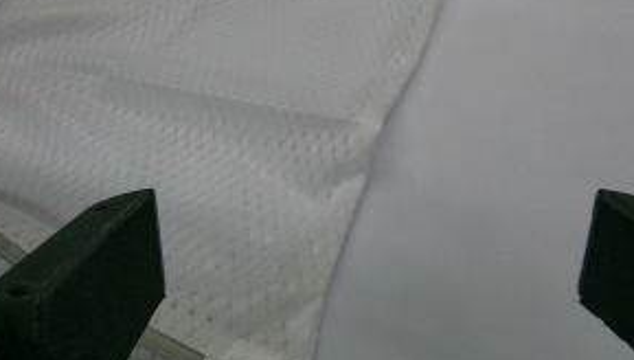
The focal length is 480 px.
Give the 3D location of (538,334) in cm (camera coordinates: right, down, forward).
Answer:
(7.7, 5.3, 16.2)

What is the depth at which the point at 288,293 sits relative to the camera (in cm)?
17.1

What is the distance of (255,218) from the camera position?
0.20m

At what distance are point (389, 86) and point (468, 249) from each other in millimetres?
101

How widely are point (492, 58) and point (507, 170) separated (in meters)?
0.09

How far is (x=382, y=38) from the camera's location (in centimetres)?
28.3

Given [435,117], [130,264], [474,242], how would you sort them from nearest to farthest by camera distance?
[130,264] → [474,242] → [435,117]

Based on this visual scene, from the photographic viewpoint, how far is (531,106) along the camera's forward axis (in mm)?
243

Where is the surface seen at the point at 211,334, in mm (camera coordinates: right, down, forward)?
(-35, 52, 160)

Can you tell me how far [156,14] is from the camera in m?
0.29

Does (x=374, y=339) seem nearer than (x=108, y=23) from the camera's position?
Yes

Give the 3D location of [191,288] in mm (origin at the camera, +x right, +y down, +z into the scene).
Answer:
(-45, 39, 172)

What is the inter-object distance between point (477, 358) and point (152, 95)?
0.630ft

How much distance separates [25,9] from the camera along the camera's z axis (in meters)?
0.29

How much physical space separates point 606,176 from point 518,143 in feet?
0.13

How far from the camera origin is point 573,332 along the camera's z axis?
16.2 centimetres

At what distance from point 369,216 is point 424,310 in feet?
0.15

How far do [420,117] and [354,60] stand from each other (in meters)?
0.06

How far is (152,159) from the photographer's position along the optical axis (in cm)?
21.5

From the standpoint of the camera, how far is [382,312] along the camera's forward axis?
168 millimetres

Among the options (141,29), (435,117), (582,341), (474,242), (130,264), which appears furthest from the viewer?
(141,29)

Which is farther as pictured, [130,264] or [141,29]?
[141,29]

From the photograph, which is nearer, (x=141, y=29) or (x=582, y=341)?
(x=582, y=341)
